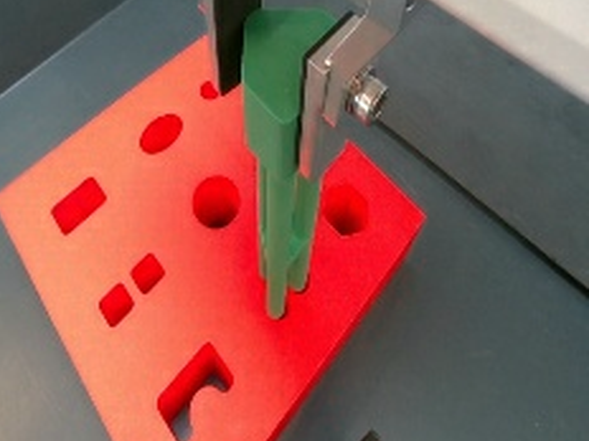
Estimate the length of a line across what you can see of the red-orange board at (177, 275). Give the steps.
Actual size ≈ 24.0 cm
Opposite edges: (31, 169), (319, 377)
Apparent size = √((319 − 31)² + (377 − 169)²) = 355 px
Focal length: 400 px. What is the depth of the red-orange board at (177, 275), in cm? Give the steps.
Distance from the camera = focal length × actual size / apparent size = 400 × 24.0 / 355 = 27.0 cm
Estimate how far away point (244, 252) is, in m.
0.275
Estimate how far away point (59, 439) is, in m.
0.266
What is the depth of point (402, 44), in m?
0.373
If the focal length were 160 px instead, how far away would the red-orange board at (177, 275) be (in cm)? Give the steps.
Distance from the camera = focal length × actual size / apparent size = 160 × 24.0 / 355 = 10.8 cm
